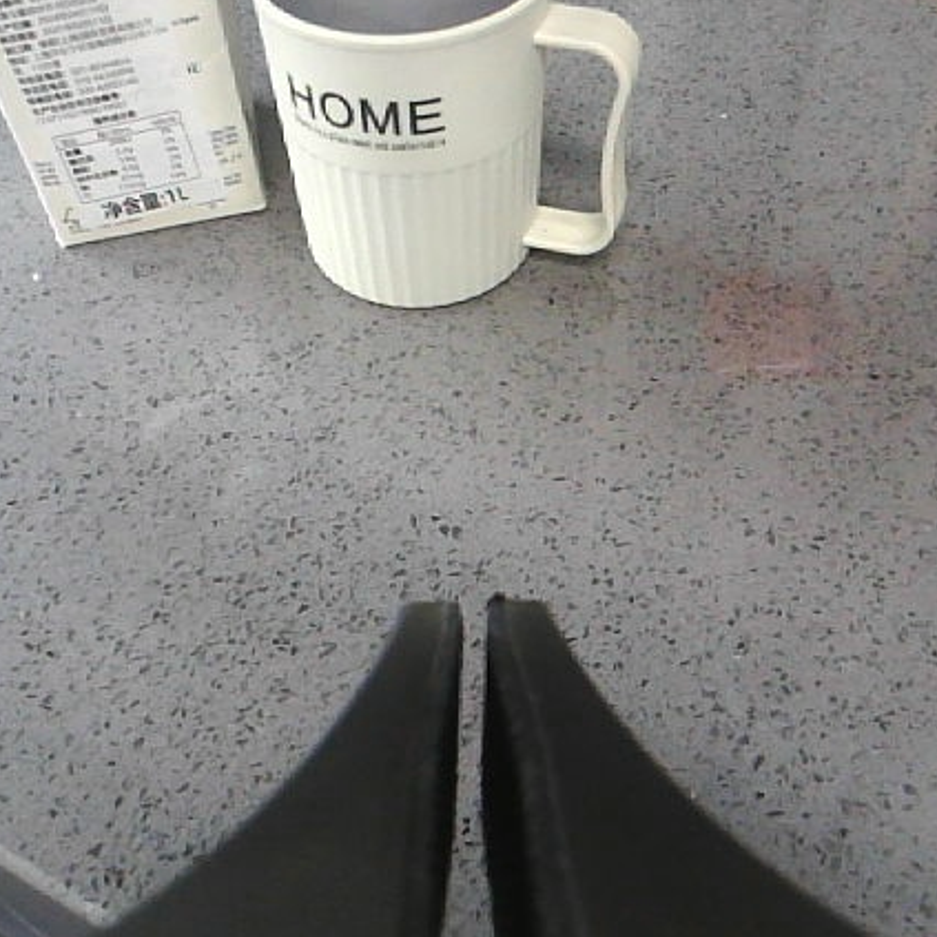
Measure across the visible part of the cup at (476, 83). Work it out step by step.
True size ≈ 10.3 cm
Edges: (284, 129), (640, 45)
Apparent size = sqrt((640 - 284)^2 + (129 - 45)^2) = 366 px
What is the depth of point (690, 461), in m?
0.305
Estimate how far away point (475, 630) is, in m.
0.271
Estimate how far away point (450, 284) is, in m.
0.339
